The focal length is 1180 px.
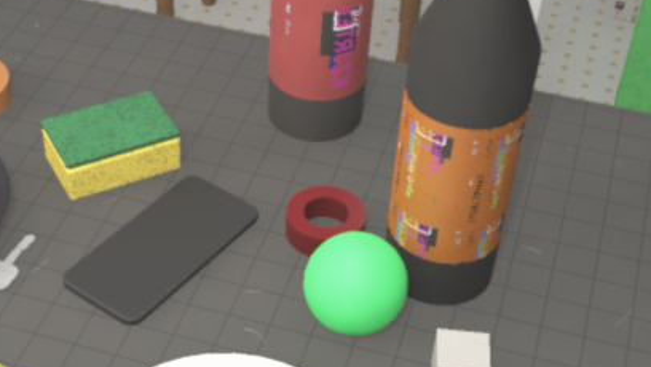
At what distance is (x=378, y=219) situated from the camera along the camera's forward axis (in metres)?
0.853

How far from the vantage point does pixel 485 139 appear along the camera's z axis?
27.55 inches

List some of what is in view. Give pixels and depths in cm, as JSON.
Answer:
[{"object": "phone", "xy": [160, 249], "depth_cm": 80.5}, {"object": "ball", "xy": [356, 283], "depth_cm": 72.3}]

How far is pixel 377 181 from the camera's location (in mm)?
886

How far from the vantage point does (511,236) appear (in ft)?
2.780

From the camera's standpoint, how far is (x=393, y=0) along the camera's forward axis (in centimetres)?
231.9
